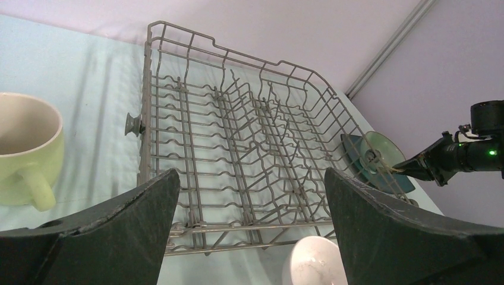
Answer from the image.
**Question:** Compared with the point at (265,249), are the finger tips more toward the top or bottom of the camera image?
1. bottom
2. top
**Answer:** 2

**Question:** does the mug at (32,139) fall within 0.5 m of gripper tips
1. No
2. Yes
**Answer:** 2

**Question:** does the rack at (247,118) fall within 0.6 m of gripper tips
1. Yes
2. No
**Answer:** 1

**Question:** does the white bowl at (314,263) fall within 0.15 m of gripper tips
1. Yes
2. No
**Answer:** 2

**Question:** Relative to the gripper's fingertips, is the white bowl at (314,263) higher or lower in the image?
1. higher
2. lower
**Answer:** 2

